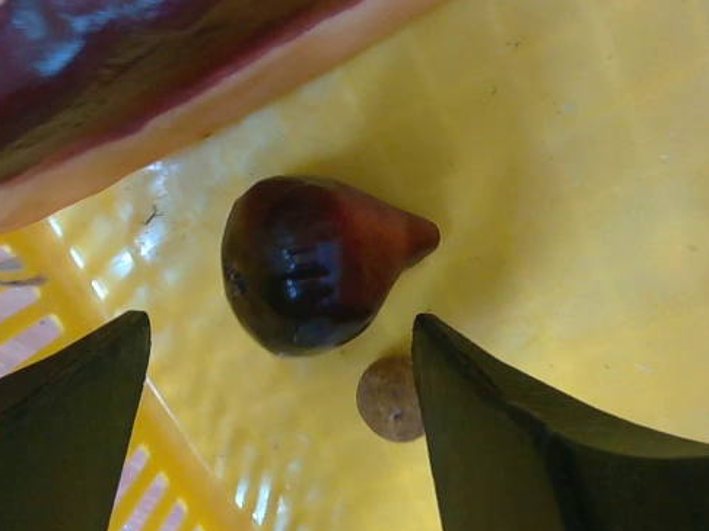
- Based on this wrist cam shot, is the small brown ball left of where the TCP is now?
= No.
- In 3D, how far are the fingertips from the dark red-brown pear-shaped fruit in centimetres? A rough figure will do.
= 2
